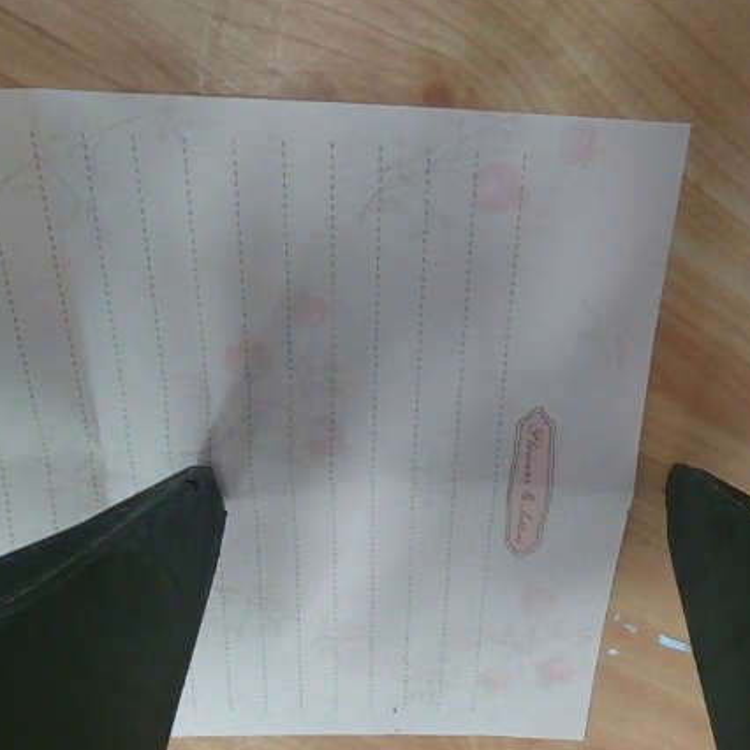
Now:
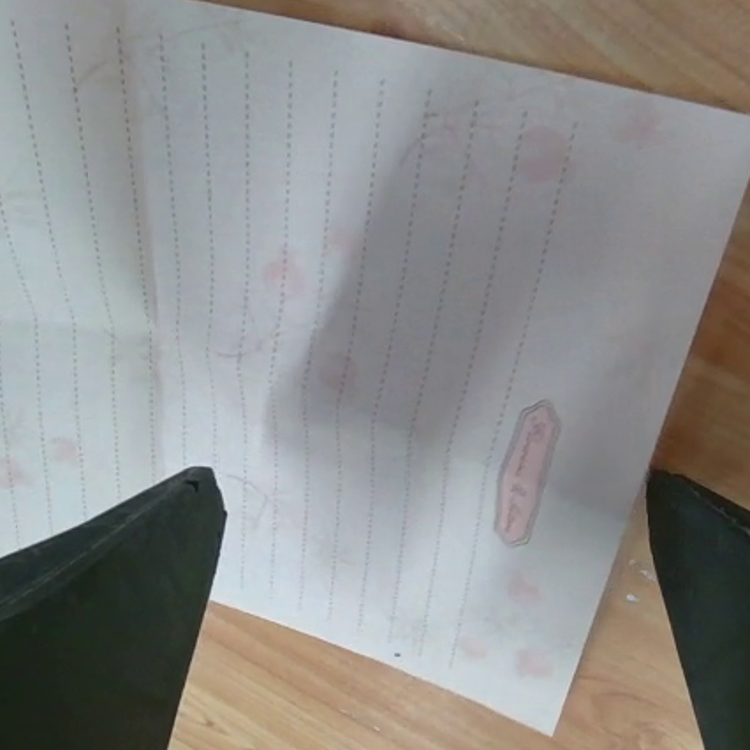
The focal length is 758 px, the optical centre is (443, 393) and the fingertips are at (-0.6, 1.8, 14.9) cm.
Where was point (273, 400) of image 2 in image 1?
[254, 486]
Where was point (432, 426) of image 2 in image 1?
[432, 462]
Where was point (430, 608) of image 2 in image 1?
[445, 653]
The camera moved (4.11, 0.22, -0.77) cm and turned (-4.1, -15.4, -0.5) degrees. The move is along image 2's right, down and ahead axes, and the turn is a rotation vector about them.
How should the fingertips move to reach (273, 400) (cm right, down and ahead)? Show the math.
Match in image 1: (254, 486)
Lens distortion: small
Corrected for the turn = (254, 486) rotated by (4.1, 15.4, 0.5) degrees = (462, 428)
Parallax in x = 462 - 273 = 189 px
Pixels from centre = 462 - 443 = 19 px
Depth = (focal length × move right - pixels from centre × move ahead) / parallax = (758 × 4.11 - 19 × (-0.77)) / 189 = (3115.38 - (-14.63)) / 189 = 3130.01 / 189 = 16.6 cm
Right of the camera = (x - centre x) × depth / focal length = (273 - 443) × 16.6 / 758 = -3.7 cm
Down from the camera = (y - centre y) × depth / focal length = (400 - 393) × 16.6 / 758 = 0.2 cm
From the fingertips = (right, down, depth) - fingertips = (-3.7, 0.2, 16.6) - (-0.6, 1.8, 14.9) = (-3.1, -1.6, 1.7) cm
If I closed now, would that point be between the fingertips? no
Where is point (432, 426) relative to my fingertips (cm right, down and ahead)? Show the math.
Match in image 1: (432, 462)
Lens distortion: small
Corrected for the turn = (432, 462) rotated by (4.1, 15.4, 0.5) degrees = (639, 409)
Parallax in x = 639 - 432 = 207 px
Pixels from centre = 639 - 443 = 196 px
Depth = (focal length × move right - pixels from centre × move ahead) / parallax = (758 × 4.11 - 196 × (-0.77)) / 207 = (3115.38 - (-150.92)) / 207 = 3266.3 / 207 = 15.8 cm
Right of the camera = (x - centre x) × depth / focal length = (432 - 443) × 15.8 / 758 = -0.2 cm
Down from the camera = (y - centre y) × depth / focal length = (426 - 393) × 15.8 / 758 = 0.7 cm
From the fingertips = (right, down, depth) - fingertips = (-0.2, 0.7, 15.8) - (-0.6, 1.8, 14.9) = (0.4, -1.1, 0.9) cm
If I closed now, would that point be between the fingertips? maybe
